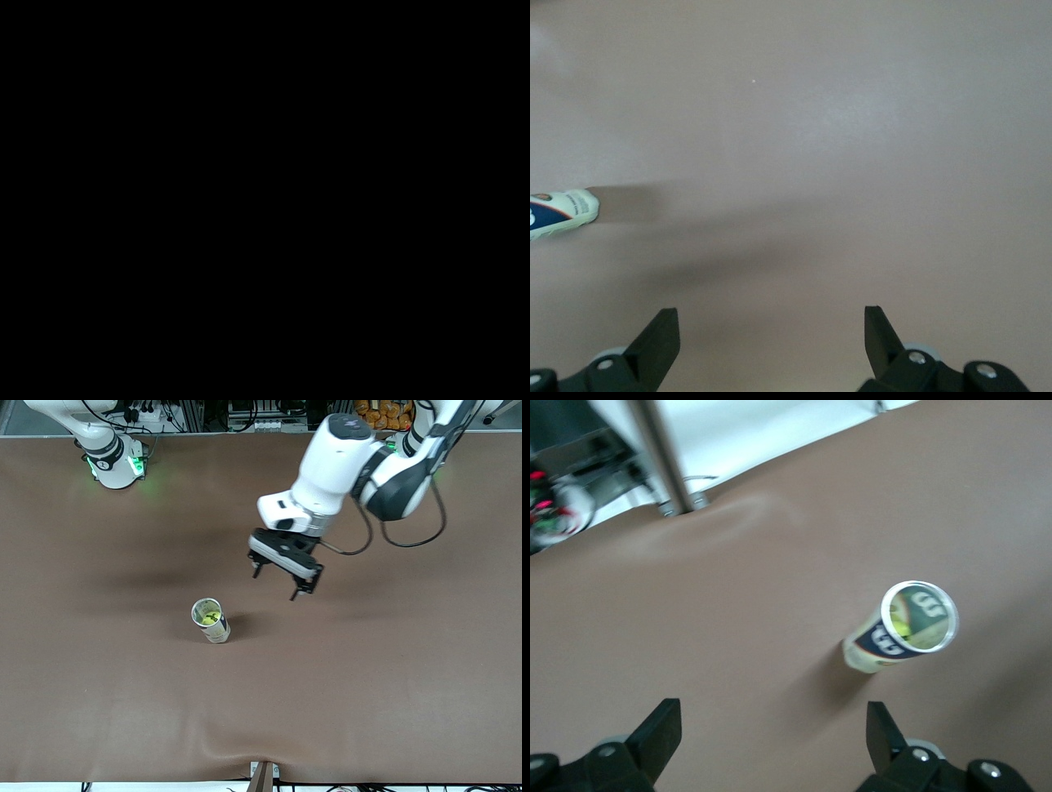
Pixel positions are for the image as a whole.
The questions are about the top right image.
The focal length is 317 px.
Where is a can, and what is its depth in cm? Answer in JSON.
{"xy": [560, 211], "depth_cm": 52.2}
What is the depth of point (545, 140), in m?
0.612
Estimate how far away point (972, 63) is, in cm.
56.8
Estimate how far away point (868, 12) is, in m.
0.563
